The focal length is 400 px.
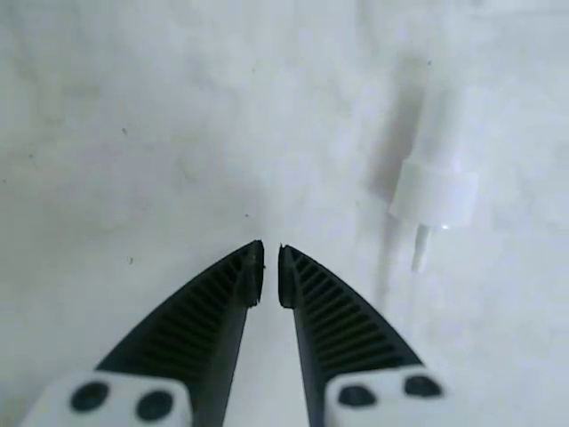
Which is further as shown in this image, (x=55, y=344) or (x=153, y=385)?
(x=55, y=344)

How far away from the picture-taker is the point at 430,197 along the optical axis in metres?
0.126

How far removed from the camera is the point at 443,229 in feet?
0.462

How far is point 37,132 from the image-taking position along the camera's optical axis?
0.423 ft

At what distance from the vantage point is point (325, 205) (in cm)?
13.7

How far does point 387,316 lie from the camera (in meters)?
0.149

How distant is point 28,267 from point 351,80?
5.01 inches

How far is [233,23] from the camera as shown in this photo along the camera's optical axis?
0.122 metres

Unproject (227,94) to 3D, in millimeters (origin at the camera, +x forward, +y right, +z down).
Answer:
(127, -21, -38)

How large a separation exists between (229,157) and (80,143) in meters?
0.048

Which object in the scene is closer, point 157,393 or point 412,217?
point 157,393

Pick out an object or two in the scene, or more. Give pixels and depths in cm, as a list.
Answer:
- table [134,107]: 12.8 cm

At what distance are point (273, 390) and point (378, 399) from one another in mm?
92

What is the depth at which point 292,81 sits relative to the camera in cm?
12.7

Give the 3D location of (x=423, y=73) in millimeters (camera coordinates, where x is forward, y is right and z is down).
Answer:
(127, 41, -44)

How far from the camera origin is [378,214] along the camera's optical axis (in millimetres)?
139

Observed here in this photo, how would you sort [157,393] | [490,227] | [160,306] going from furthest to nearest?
[490,227] → [160,306] → [157,393]

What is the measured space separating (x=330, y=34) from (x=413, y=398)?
0.336ft
